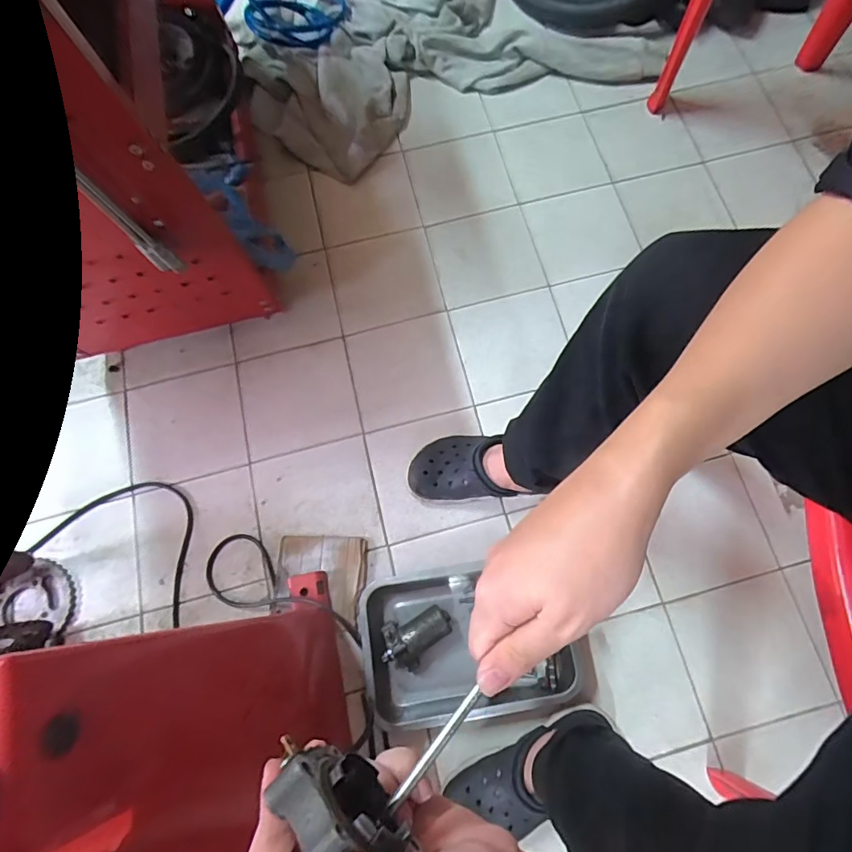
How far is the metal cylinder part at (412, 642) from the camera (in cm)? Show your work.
Edge pixels: (439, 607), (384, 663)
Actual size ≈ 11.9 cm
Size in the image = sqrt((439 - 384)^2 + (663 - 607)^2) = 78 px
Focal length ≈ 480 px
Depth = focal length * actual size / size in the image = 480 * 11.9 / 78 = 73.2 cm
